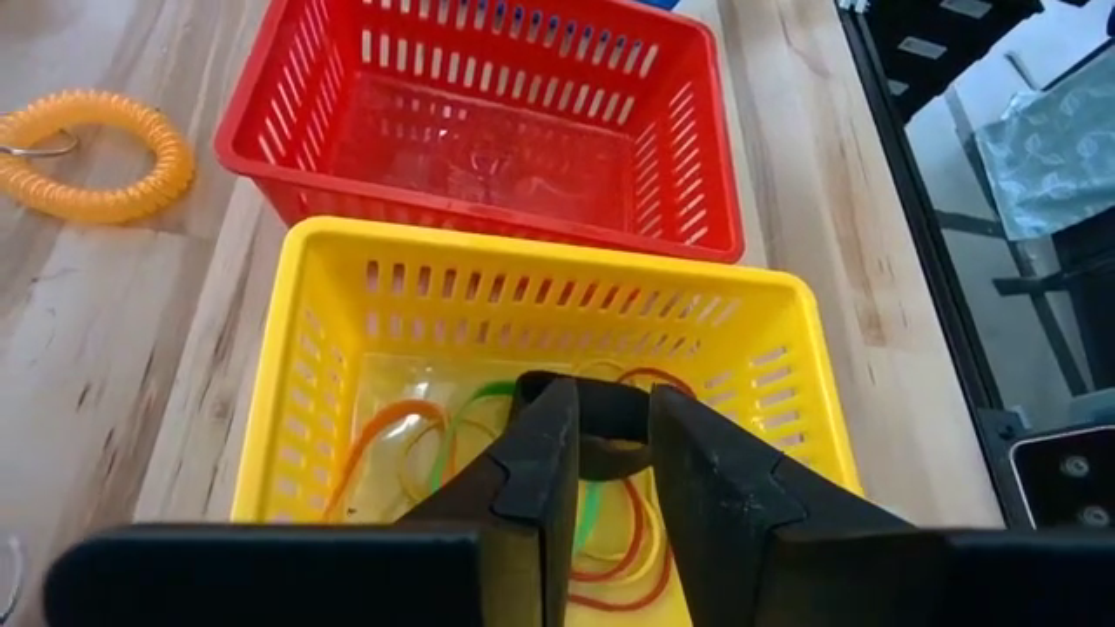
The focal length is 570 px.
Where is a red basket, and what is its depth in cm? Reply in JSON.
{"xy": [485, 115], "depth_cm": 24.5}
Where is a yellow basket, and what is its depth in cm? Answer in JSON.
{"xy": [392, 289], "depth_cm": 16.4}
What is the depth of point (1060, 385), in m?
1.588
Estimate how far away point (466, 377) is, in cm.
19.2
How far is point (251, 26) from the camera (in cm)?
23.3
